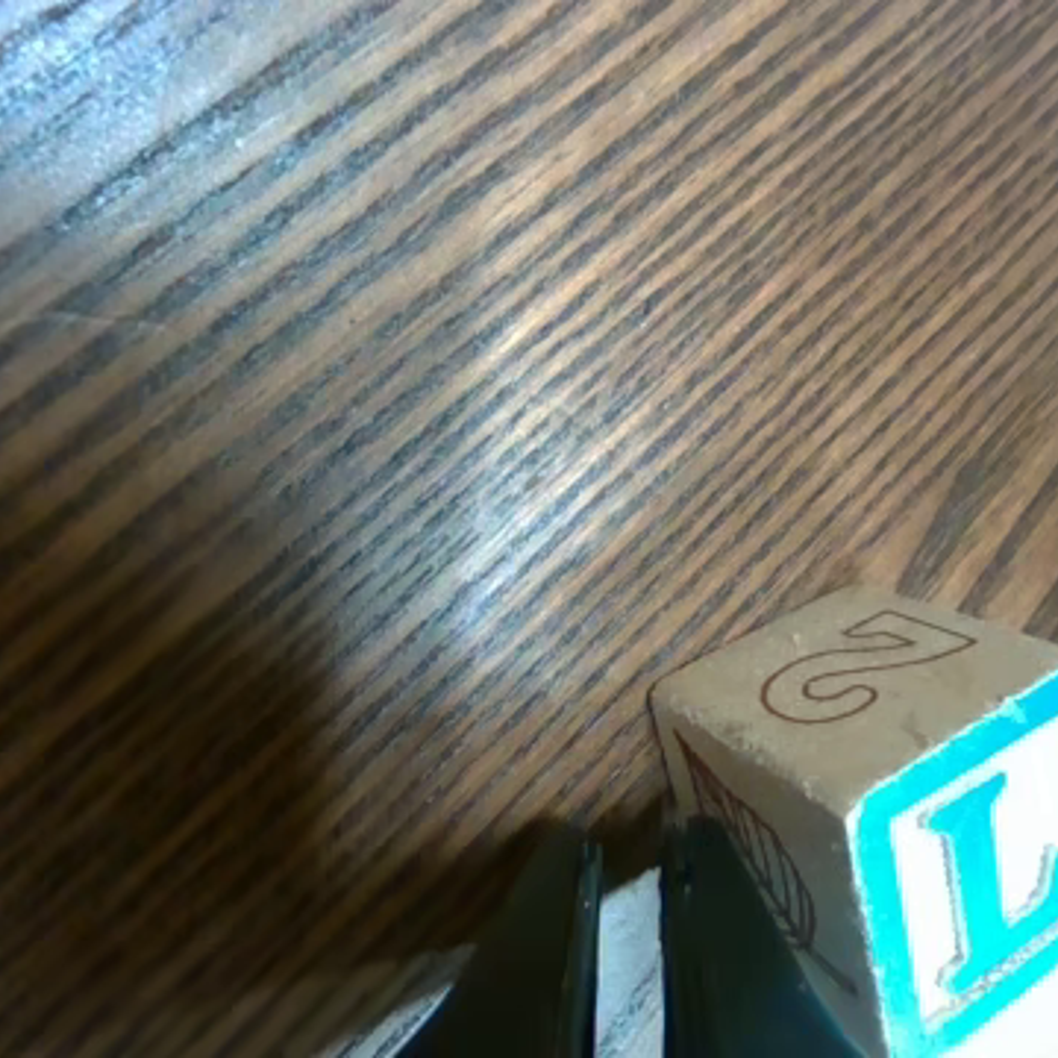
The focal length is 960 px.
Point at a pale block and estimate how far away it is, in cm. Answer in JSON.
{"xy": [886, 736], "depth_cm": 8.0}
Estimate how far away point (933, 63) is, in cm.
10.1
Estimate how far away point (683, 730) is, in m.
0.09
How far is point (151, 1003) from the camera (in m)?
0.08
